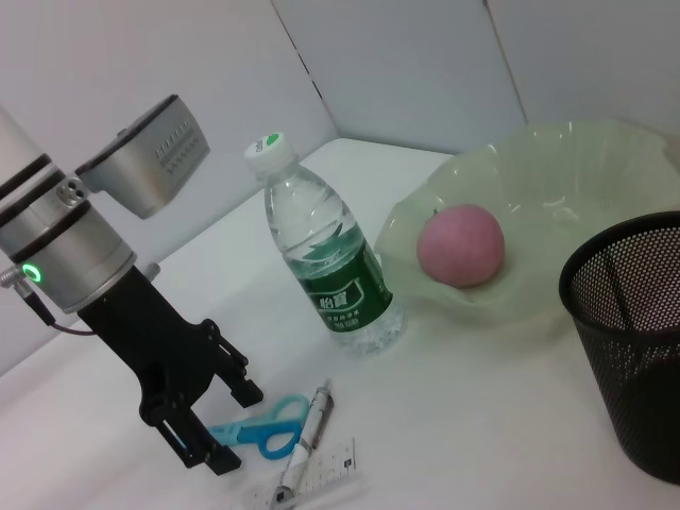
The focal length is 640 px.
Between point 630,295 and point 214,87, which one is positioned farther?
point 214,87

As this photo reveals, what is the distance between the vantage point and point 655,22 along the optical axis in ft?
1.36

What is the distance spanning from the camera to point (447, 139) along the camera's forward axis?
712 millimetres

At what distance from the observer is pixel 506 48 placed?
0.54 m

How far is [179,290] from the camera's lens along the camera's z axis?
2.479ft

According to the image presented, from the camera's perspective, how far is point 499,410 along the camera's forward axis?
0.40 metres

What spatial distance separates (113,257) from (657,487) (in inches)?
12.61

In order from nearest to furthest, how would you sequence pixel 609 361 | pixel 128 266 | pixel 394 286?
1. pixel 609 361
2. pixel 128 266
3. pixel 394 286

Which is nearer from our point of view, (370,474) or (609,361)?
(609,361)

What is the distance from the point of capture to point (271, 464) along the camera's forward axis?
0.45 m

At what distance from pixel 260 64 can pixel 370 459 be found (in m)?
0.61

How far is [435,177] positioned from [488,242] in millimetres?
115

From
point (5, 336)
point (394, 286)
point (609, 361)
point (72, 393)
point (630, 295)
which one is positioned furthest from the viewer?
point (5, 336)

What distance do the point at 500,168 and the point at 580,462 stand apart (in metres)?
0.28

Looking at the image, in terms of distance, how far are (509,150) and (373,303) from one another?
18.9 cm

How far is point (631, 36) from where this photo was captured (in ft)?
1.43

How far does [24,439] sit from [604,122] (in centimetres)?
60.1

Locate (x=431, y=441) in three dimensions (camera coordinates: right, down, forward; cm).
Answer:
(5.2, 11.5, 40.0)

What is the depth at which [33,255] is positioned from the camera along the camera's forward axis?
36.6 cm

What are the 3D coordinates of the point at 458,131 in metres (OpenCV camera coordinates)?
(0.118, -0.133, 0.683)

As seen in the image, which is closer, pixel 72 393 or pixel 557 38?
pixel 557 38

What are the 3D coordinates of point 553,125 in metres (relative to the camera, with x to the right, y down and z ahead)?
(0.169, -0.107, 0.531)

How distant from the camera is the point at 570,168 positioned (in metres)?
0.52
